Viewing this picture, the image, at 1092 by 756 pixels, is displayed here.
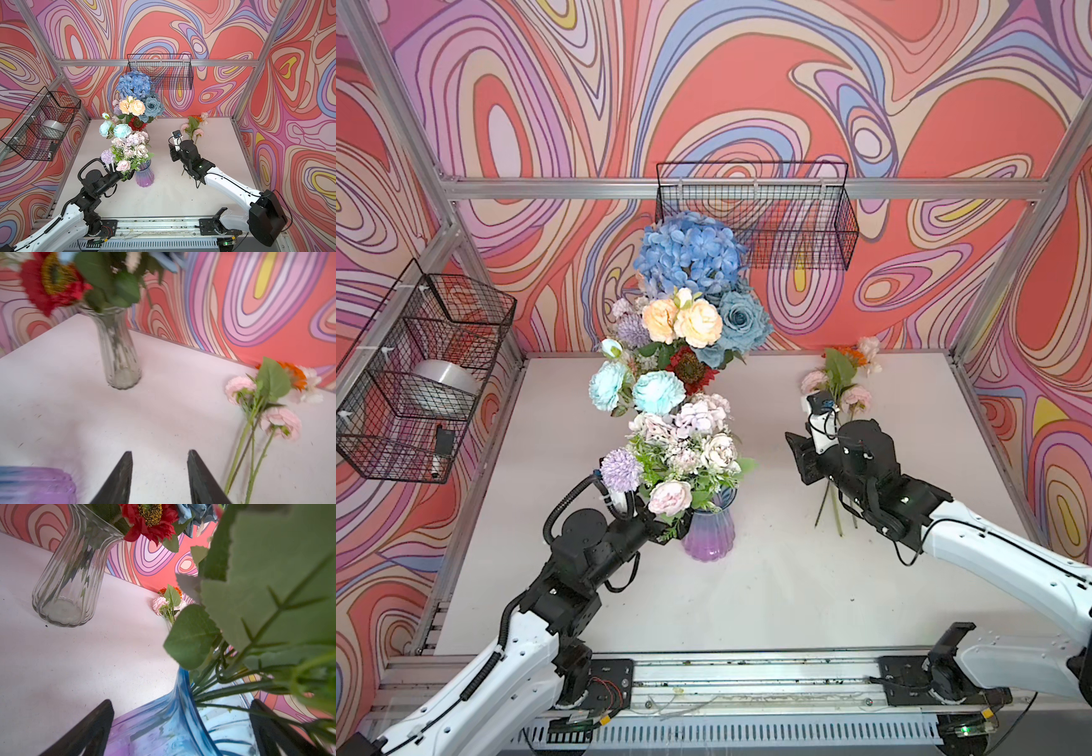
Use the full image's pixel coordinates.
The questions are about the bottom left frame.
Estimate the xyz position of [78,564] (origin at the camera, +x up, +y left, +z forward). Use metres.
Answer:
(0.101, 0.145, 0.246)

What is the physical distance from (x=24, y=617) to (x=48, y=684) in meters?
0.13

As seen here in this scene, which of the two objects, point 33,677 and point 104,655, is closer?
point 33,677

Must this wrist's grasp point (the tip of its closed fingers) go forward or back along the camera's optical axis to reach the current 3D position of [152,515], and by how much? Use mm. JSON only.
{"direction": "forward", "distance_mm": 77}

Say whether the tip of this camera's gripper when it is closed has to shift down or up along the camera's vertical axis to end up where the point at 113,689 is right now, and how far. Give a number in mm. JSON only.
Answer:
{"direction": "down", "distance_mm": 59}

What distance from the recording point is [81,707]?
24.1cm

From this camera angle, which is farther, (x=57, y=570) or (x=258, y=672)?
(x=57, y=570)

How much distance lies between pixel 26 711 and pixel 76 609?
0.17 meters

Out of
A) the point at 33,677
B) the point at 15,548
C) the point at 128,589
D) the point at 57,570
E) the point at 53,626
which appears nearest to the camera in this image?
the point at 33,677

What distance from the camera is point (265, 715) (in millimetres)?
74

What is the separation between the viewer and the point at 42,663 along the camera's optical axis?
0.25 metres

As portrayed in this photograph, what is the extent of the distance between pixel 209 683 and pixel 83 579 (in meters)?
0.27

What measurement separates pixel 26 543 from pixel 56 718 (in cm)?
41.7

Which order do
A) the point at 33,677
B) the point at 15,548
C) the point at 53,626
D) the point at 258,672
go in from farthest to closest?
the point at 15,548
the point at 53,626
the point at 33,677
the point at 258,672

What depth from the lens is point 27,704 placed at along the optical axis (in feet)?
0.69

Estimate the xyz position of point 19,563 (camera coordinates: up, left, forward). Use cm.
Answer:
(13.8, 32.4, 34.1)

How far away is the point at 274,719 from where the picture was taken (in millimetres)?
69

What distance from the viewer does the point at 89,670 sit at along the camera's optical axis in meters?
0.28

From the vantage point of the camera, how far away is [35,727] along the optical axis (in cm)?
20.0

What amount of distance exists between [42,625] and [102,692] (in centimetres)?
16.2

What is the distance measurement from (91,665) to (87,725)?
24.0 cm

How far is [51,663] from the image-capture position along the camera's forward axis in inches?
10.03

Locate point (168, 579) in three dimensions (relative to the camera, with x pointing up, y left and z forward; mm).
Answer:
(243, -6, 729)

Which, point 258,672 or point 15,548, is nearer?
point 258,672

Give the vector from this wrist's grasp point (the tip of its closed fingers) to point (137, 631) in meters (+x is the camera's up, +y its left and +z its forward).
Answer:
(0.047, 0.098, 0.346)

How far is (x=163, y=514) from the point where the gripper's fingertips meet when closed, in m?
0.21

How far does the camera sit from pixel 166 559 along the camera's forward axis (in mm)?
640
